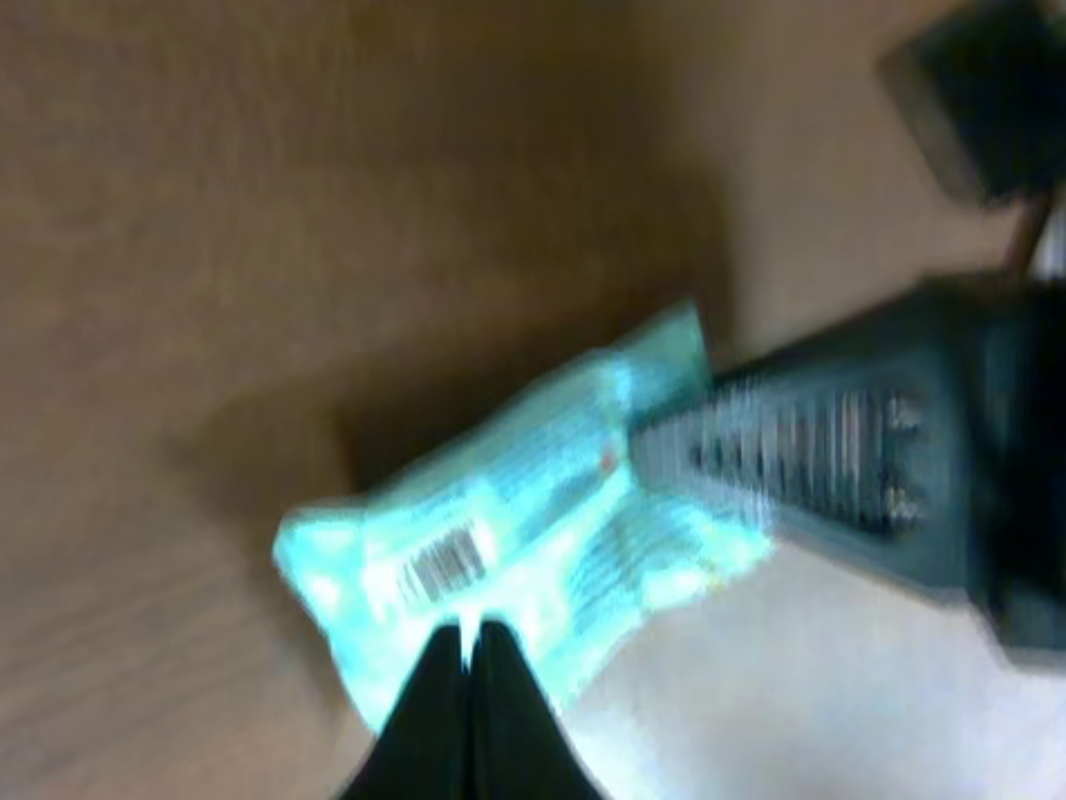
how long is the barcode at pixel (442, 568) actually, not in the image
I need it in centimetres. 2.0
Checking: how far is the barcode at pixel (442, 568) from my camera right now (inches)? 6.3
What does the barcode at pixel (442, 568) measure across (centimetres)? 1.2
